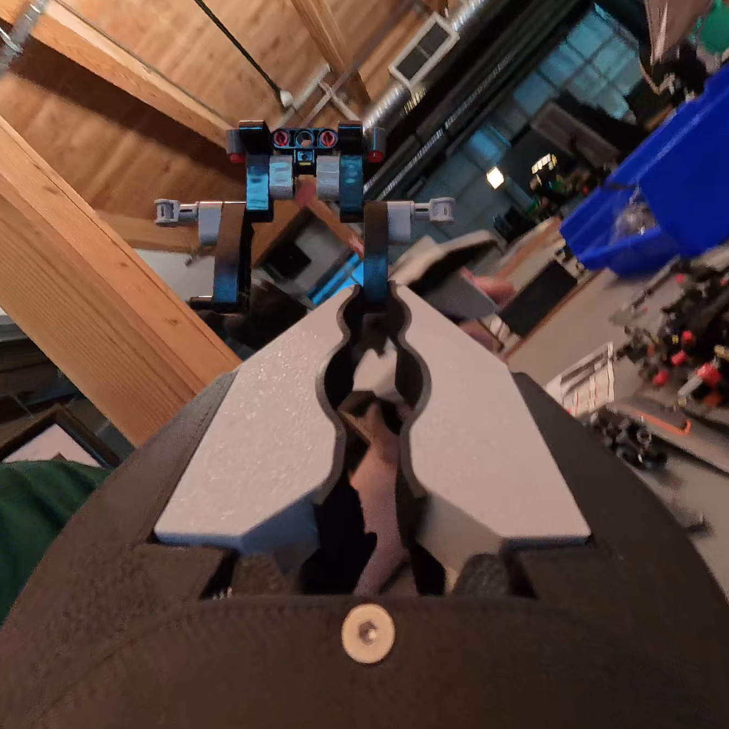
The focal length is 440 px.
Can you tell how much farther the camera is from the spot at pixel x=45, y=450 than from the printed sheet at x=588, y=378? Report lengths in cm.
Approx. 31.6 centimetres
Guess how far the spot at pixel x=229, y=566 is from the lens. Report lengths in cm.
Approx. 6.4 centimetres
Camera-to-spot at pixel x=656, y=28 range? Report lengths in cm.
Approx. 32.1 centimetres
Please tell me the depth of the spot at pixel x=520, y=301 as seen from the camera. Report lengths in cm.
Approx. 69.7 centimetres
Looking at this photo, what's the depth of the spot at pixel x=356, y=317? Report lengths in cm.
Approx. 12.5 centimetres
